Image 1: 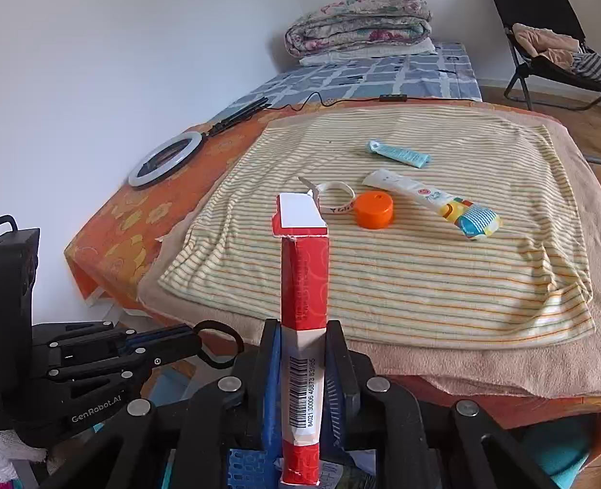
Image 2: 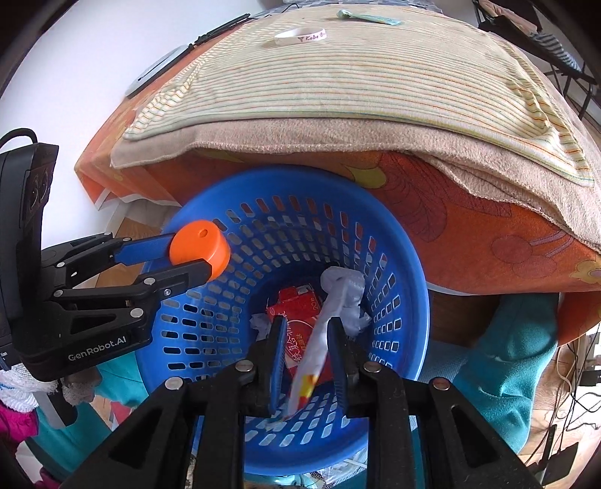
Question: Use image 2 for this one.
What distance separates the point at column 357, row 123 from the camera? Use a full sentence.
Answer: The depth at the point at column 357, row 123 is 5 in.

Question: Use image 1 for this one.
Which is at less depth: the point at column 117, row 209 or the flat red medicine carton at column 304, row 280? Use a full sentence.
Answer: In the depth comparison of the point at column 117, row 209 and the flat red medicine carton at column 304, row 280, the closer one is the flat red medicine carton at column 304, row 280.

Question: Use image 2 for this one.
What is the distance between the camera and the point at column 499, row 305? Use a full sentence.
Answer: The depth of the point at column 499, row 305 is 10 in.

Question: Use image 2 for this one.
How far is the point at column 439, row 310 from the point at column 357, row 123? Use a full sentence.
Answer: The point at column 357, row 123 lies at a distance from the point at column 439, row 310 of about 13 in.

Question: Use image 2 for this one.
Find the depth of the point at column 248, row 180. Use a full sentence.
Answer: Looking through the camera, the point at column 248, row 180 is about 8 in away.

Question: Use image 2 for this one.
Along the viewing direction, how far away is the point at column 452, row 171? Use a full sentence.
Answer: The point at column 452, row 171 lies at roughly 4 in from the camera.

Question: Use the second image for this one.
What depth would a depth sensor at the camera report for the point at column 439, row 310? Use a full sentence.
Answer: The camera's distance to the point at column 439, row 310 comes out to 13 in.

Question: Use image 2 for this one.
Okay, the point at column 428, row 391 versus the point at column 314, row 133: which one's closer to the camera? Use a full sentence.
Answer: Of the point at column 428, row 391 and the point at column 314, row 133, the lower depth value goes to the point at column 428, row 391.

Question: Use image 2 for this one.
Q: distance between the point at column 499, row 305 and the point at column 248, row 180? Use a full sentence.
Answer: A string stretched from the point at column 499, row 305 to the point at column 248, row 180 would measure 16 in.

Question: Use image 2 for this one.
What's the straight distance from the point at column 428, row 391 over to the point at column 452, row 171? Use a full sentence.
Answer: The actual distance between the point at column 428, row 391 and the point at column 452, row 171 is close to 4 in.

